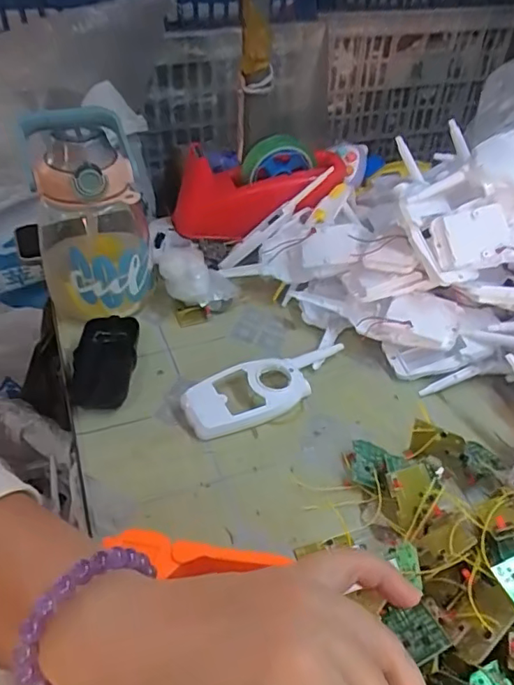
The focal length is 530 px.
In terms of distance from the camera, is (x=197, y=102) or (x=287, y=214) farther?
(x=197, y=102)

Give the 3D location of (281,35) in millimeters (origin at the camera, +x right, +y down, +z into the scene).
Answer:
(43, -542, 944)

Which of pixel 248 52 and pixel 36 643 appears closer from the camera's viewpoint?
pixel 36 643

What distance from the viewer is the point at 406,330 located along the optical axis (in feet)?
1.62

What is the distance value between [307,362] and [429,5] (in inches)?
42.26

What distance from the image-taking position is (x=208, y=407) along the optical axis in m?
0.45

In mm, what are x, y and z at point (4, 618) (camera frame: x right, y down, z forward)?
(-121, 132, 255)

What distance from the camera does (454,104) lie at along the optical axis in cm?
138.0

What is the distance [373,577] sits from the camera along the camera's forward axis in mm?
219

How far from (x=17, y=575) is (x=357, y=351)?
1.181ft

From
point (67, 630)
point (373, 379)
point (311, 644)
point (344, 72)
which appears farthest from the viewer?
point (344, 72)

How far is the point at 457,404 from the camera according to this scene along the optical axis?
0.48m

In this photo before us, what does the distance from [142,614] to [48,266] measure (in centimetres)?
45.3

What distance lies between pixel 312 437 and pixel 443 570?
0.15m

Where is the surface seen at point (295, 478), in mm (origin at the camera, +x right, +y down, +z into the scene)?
(30, 106, 416)

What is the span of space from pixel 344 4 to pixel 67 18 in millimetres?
608

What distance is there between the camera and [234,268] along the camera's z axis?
579mm

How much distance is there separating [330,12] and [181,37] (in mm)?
324

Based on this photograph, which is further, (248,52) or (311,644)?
(248,52)

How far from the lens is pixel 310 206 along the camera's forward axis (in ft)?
2.00

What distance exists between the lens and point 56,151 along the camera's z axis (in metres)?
0.49

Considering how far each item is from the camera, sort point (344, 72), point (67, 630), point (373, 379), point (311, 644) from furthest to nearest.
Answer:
point (344, 72) > point (373, 379) > point (67, 630) > point (311, 644)

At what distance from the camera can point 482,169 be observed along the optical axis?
1.577 ft
